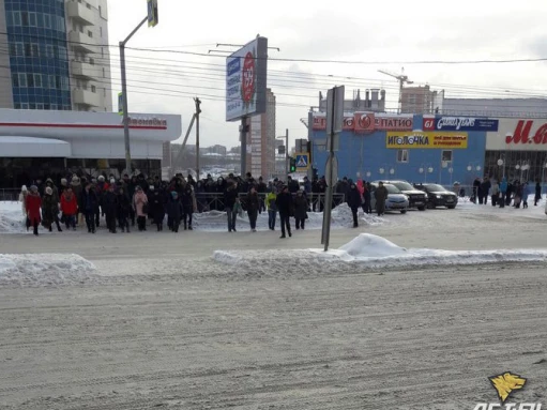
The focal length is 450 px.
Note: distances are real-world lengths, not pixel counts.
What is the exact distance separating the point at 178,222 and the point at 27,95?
4093 cm

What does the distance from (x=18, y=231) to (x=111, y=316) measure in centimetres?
1058

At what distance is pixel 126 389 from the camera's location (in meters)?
3.87

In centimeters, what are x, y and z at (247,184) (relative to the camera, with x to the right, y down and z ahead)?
(-101, -79, 1755)

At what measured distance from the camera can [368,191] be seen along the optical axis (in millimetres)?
20818

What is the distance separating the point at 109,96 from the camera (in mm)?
61016

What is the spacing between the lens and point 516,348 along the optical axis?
16.4 feet

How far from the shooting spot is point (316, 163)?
129 ft

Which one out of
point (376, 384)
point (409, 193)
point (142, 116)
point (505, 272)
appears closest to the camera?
point (376, 384)

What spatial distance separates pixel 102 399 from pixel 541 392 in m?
3.78

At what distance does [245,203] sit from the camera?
16477 mm

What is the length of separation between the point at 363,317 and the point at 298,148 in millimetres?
15419

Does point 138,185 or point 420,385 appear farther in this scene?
point 138,185

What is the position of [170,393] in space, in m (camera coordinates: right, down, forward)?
(-0.88, 1.62, 3.80)

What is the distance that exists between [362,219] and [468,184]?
91.0 feet

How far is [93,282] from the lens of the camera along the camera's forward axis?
7583 millimetres

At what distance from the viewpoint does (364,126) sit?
39796 mm

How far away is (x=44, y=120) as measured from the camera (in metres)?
28.4

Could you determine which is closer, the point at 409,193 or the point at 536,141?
the point at 409,193

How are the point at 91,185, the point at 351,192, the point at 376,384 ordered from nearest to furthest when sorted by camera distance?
the point at 376,384 < the point at 91,185 < the point at 351,192

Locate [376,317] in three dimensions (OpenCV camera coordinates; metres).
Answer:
(1.37, 1.50, 6.03)

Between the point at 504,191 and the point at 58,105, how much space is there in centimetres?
4365

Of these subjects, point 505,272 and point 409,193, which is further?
point 409,193
